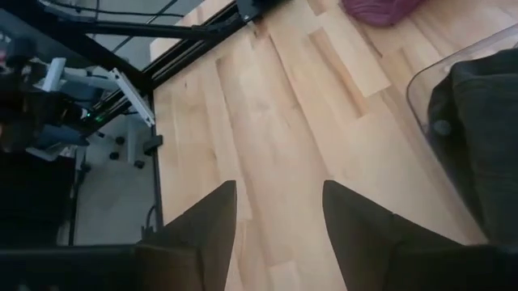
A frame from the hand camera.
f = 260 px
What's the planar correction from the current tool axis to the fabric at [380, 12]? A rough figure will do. right: 19 centimetres / up: 11 centimetres
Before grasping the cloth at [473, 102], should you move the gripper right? yep
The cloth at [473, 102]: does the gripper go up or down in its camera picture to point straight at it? up
